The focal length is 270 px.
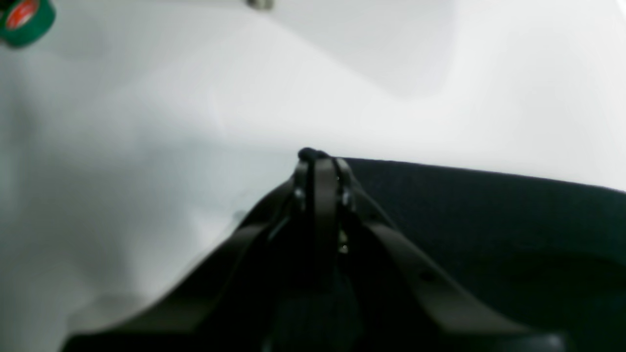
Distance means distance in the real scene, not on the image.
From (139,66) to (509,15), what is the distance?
36.6 centimetres

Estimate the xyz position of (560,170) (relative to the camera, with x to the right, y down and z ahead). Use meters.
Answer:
(0.212, -0.007, 0.229)

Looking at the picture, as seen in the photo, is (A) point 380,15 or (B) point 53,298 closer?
(B) point 53,298

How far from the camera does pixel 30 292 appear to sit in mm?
176

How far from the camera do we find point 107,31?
227 mm

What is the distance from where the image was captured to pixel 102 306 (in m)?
0.178

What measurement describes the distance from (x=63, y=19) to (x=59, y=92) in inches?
2.84

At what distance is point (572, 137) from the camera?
240 millimetres

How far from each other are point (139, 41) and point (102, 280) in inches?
7.67

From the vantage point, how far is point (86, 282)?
18.1 cm

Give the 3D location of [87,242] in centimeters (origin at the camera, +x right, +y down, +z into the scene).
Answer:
(-16.5, 4.5, 18.7)

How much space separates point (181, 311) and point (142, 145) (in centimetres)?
19.8

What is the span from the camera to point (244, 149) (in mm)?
216

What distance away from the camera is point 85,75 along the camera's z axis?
0.214 meters

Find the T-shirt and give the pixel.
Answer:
(489, 219)

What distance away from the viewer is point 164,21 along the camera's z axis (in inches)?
9.30

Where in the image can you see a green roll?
[25, 19]
